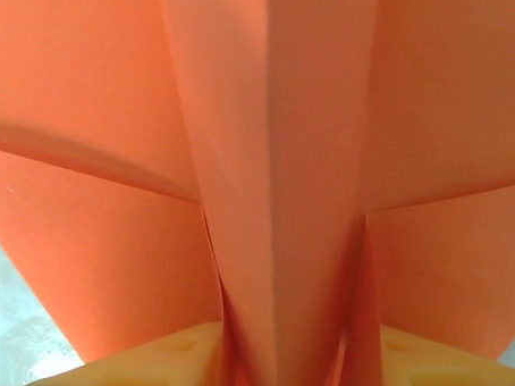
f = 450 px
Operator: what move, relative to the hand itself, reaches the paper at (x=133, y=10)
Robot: 2.8 cm to the left, 6.4 cm up, 1.5 cm forward.
